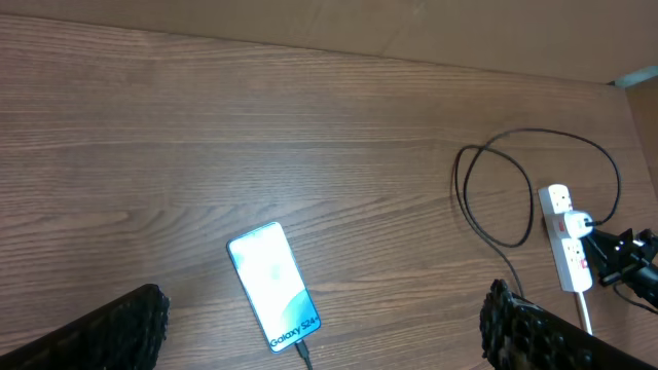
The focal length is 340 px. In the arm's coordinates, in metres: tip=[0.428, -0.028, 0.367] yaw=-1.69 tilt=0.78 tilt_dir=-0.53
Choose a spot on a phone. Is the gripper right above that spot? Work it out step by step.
Phone: pixel (259, 250)
Where the gripper would land: (221, 276)
Offset right in the picture ≈ 0.045 m
Offset up in the picture ≈ 0.035 m
Picture right, in the arm's axes = (cos(yaw), sin(yaw)) = (cos(-1.69), sin(-1.69)) = (-0.119, -0.993)
Picture up, in the arm's axes = (-sin(yaw), cos(yaw)) = (0.993, -0.119)
Move = offset right * picture right + offset up * picture up = 0.045 * (-0.119, -0.993) + 0.035 * (0.993, -0.119) = (0.029, -0.049) m
Target = tip + move = (0.428, -0.028) + (0.029, -0.049) = (0.457, -0.077) m
Length of the move = sqrt(0.029^2 + (-0.049)^2) = 0.057 m
Lined up (within 0.02 m)? 0.057 >= 0.02, so no
